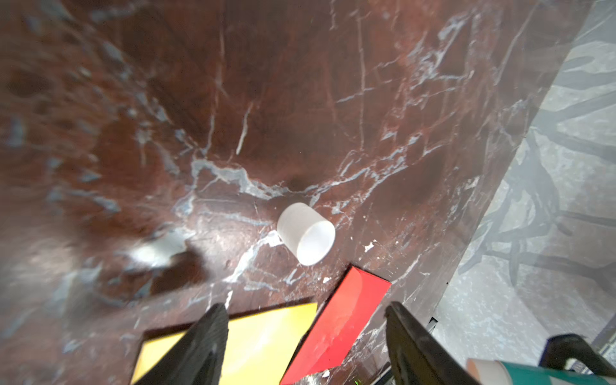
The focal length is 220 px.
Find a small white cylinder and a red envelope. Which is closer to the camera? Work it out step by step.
Small white cylinder: at (306, 231), depth ≈ 10.2 cm
Red envelope: at (343, 320), depth ≈ 20.2 cm
Comparison: 10.2 < 20.2
Answer: small white cylinder
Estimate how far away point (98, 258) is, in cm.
7.5
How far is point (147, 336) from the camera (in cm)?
9.7
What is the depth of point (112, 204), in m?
0.072
